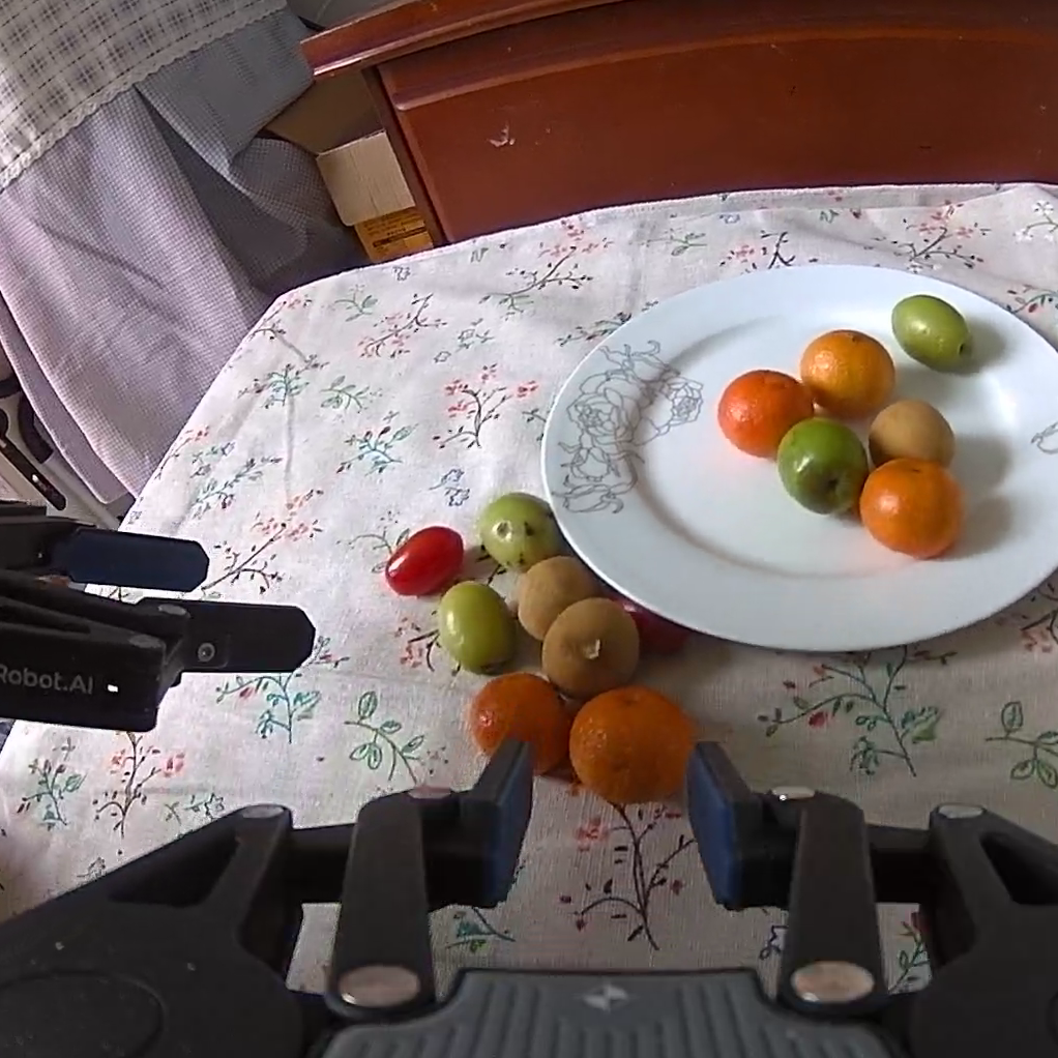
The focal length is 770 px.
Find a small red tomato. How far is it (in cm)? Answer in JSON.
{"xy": [421, 566], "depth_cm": 27.3}
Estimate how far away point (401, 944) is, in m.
0.063
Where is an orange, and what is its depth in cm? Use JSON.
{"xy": [911, 505], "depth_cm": 21.7}
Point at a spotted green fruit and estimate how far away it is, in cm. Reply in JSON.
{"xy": [928, 328], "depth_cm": 26.8}
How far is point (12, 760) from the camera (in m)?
0.275
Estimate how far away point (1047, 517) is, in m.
0.217
